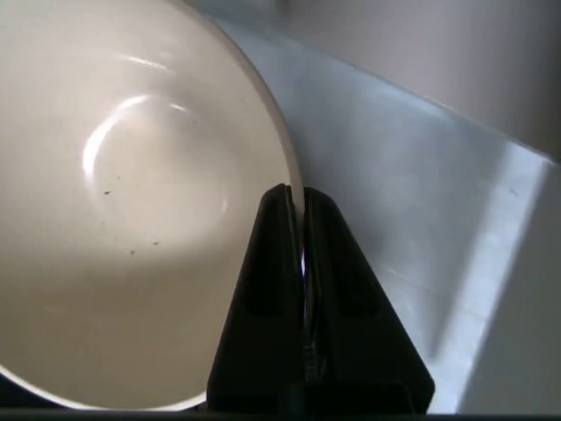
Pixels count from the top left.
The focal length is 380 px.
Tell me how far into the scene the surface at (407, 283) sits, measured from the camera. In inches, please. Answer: About 24.8 in
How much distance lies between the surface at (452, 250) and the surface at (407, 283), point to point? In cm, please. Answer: About 8.8 cm
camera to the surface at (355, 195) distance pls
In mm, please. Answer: About 612 mm
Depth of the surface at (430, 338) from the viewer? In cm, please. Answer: About 64.4 cm
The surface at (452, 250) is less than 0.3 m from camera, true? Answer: No
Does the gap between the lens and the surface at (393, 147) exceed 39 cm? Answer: Yes
